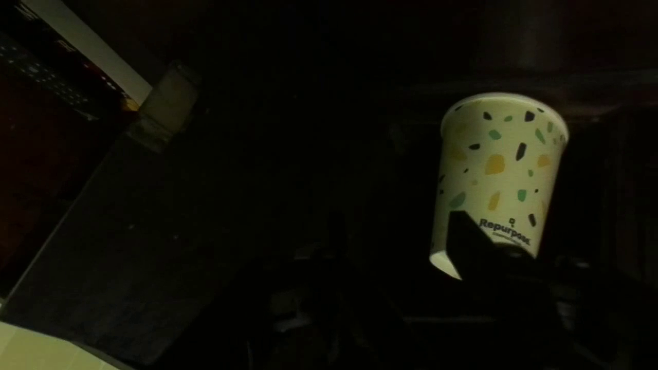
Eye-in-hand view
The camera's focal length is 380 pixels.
Tell me the distance from the viewpoint to the spot at pixel (197, 159). I need it in metres.
Answer: approx. 0.202 m
camera-to-spot at pixel (233, 152) minus camera-to-spot at pixel (81, 338)? I need it in metres.
Answer: approx. 0.055 m
I'm wondering how far the spot at pixel (483, 95) is from the spot at pixel (54, 107). I need it in metres.
Answer: approx. 0.492 m
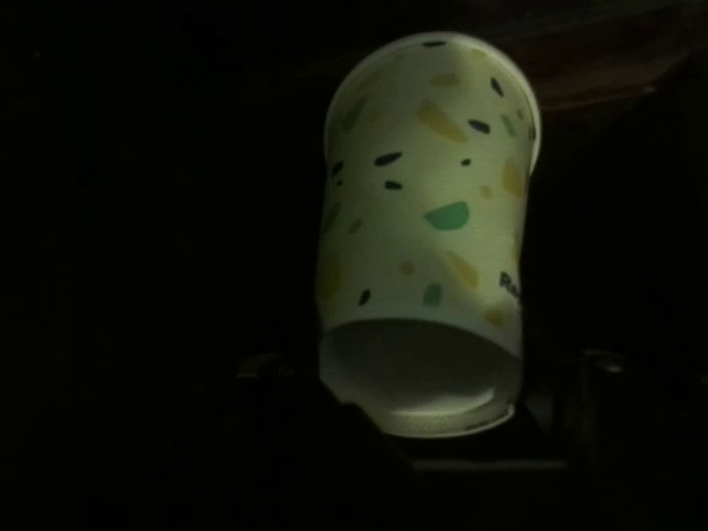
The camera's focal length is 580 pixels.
Tell me the distance from the viewpoint to the spot at pixel (674, 42). I need it in metres.
Answer: approx. 0.200 m
I'm wondering how far the spot at pixel (611, 101) is from the spot at pixel (599, 15). I need it in metres.
Answer: approx. 0.032 m
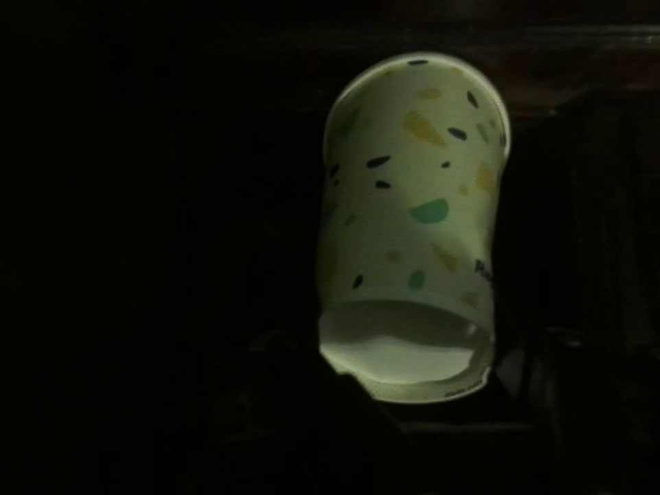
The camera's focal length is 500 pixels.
Tell me the distance from the viewpoint to the spot at pixel (574, 157). I need it in metres.
Answer: approx. 0.198 m
I'm wondering how far the spot at pixel (631, 119) is from the spot at pixel (519, 49). I need it in metres.
Answer: approx. 0.050 m
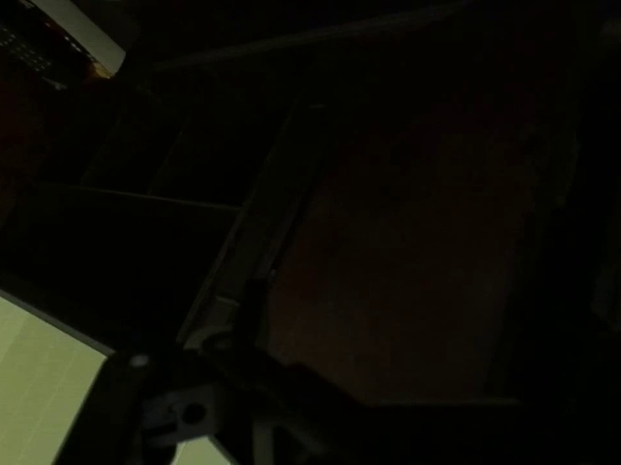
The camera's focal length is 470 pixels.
Tell me the distance from the viewpoint to the spot at pixel (273, 240). I need it in metres.
Answer: approx. 0.288 m
I'm wondering how far the spot at pixel (273, 240) is from the spot at pixel (83, 320). I need it in metres.
Answer: approx. 0.160 m
